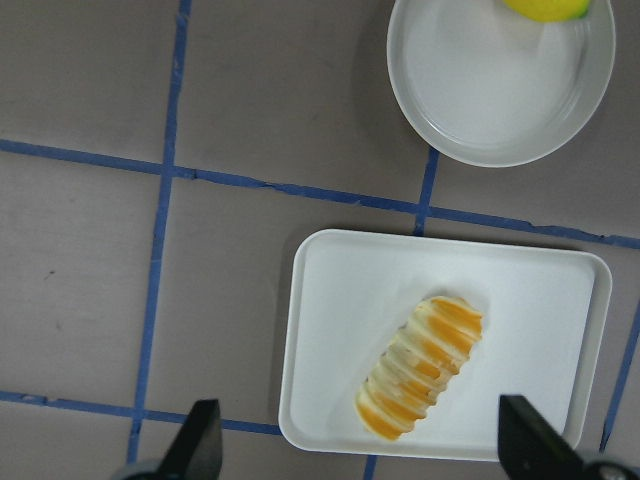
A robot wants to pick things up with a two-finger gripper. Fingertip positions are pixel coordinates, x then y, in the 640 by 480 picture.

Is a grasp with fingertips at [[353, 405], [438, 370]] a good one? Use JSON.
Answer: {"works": false, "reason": "finger_hits_object"}

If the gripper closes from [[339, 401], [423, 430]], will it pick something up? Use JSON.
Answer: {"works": false, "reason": "off_balance"}

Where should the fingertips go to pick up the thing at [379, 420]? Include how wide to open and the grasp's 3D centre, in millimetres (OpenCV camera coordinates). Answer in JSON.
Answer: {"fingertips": [[380, 337], [451, 384]], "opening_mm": 86, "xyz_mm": [91, 116, 446]}

